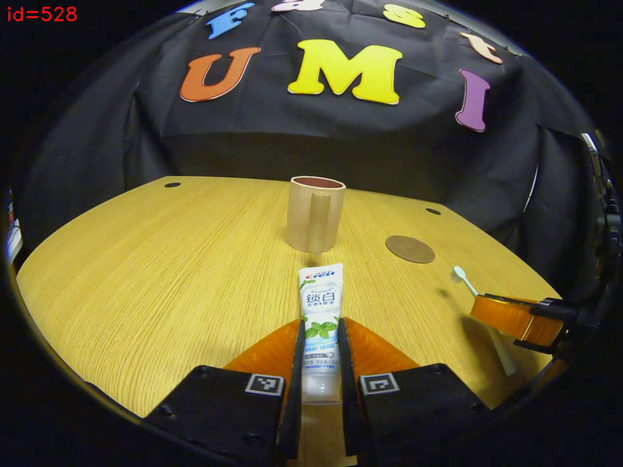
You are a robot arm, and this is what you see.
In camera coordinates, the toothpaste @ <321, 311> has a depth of 5.7 inches.
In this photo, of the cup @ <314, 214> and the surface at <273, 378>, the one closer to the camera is the surface at <273, 378>.
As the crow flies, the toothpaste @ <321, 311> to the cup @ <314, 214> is 4.3 inches.
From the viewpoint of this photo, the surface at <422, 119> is 18.3 inches away.
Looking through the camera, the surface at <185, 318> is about 5.4 inches away.
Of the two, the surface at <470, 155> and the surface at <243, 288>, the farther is the surface at <470, 155>.
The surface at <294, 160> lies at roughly 21.4 inches from the camera.
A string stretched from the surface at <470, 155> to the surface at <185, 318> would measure 33.3 inches.
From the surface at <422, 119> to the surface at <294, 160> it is 16.2 inches.
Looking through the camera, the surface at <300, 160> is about 21.4 inches away.
